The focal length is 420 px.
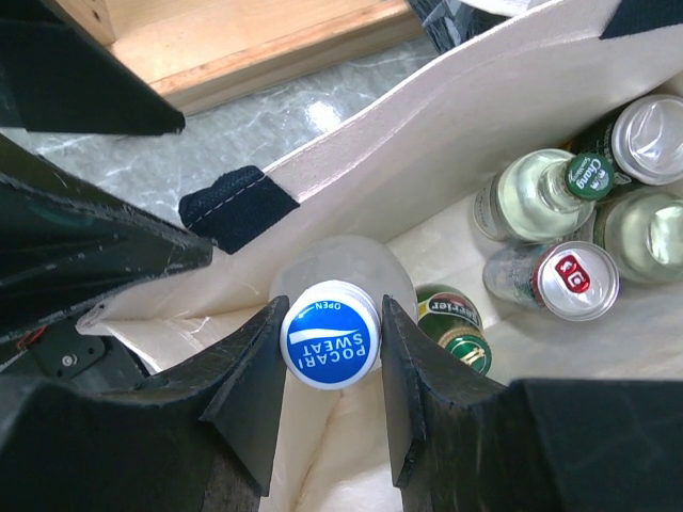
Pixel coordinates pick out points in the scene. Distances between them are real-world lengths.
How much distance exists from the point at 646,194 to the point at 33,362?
56.1 cm

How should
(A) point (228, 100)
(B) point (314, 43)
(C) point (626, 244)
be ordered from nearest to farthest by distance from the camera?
(C) point (626, 244) → (B) point (314, 43) → (A) point (228, 100)

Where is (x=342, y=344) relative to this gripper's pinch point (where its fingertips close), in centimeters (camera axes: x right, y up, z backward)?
(0.3, -0.7, 2.9)

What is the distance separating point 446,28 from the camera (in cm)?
34.2

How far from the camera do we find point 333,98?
41.5cm

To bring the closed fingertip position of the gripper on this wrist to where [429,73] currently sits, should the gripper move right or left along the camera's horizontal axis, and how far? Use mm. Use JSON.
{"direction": "right", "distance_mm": 37}

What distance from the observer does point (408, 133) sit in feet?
0.596

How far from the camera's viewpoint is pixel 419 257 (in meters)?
0.402

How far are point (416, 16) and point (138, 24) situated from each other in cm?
28.3

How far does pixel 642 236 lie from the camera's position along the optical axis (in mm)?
274

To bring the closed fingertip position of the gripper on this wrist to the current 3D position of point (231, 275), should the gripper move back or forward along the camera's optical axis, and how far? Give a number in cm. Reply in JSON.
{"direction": "forward", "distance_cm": 4.4}

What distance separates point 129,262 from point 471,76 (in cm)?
15.1

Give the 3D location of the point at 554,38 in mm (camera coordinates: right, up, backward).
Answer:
(82, 87, -167)

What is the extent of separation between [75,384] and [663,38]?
52.7cm

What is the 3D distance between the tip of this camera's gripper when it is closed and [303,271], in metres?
0.030

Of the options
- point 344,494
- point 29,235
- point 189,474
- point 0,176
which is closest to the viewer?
point 189,474

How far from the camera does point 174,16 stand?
0.423m

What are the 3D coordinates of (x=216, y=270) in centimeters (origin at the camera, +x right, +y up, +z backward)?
(-5.8, -0.7, -18.2)

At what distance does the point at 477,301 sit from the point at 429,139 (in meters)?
0.235

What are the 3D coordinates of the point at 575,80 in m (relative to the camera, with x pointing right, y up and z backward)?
(0.112, 0.086, -0.206)

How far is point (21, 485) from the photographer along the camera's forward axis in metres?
0.034

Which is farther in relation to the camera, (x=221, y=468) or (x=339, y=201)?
(x=339, y=201)

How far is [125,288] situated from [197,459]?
0.357ft

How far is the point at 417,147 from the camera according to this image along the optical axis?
0.199 m

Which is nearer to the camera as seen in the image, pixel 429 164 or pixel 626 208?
pixel 429 164

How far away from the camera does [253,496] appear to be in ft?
0.309

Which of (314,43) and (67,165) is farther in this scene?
(67,165)
